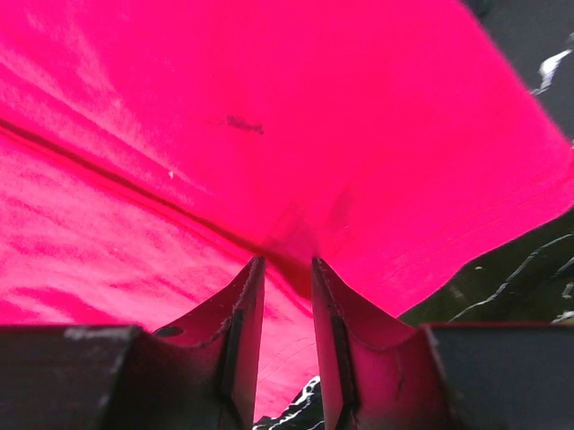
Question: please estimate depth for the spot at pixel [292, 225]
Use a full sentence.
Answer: The depth of the spot at pixel [292, 225] is 14.5 cm.

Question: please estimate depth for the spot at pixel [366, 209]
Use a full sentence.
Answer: The depth of the spot at pixel [366, 209] is 14.3 cm.

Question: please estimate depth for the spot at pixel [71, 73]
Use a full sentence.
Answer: The depth of the spot at pixel [71, 73] is 10.5 cm.

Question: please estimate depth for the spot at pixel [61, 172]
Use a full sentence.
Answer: The depth of the spot at pixel [61, 172] is 12.2 cm.

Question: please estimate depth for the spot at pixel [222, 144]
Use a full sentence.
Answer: The depth of the spot at pixel [222, 144] is 12.3 cm.

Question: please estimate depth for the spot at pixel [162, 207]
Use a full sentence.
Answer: The depth of the spot at pixel [162, 207] is 13.4 cm.

